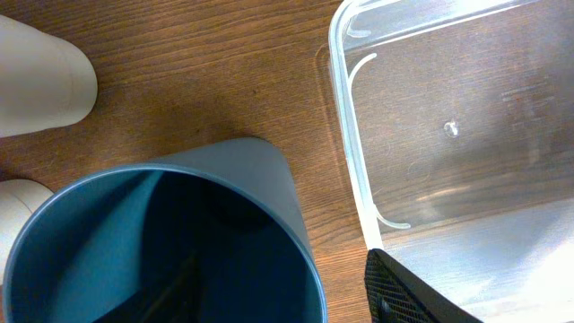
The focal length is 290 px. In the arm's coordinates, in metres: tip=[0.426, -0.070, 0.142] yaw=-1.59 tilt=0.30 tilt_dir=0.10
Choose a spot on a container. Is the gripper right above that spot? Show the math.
Container: pixel (453, 67)
Going straight down, the gripper lands at: (293, 174)
Gap right in the picture ≈ 0.123 m
Gap up in the picture ≈ 0.086 m
Picture right, in the arm's axes = (cos(yaw), sin(yaw)) = (cos(-1.59), sin(-1.59)) = (-0.019, -1.000)
Picture up, in the arm's axes = (-sin(yaw), cos(yaw)) = (1.000, -0.019)
Move = gap right × picture right + gap up × picture up = 0.123 × (-0.019, -1.000) + 0.086 × (1.000, -0.019) = (0.084, -0.125) m
Goal = tip + move = (0.426, -0.070) + (0.084, -0.125) = (0.510, -0.195) m
Length of the move = √(0.084² + (-0.125)²) = 0.151 m
Lined up (within 0.02 m)? 0.151 ≥ 0.02, so no
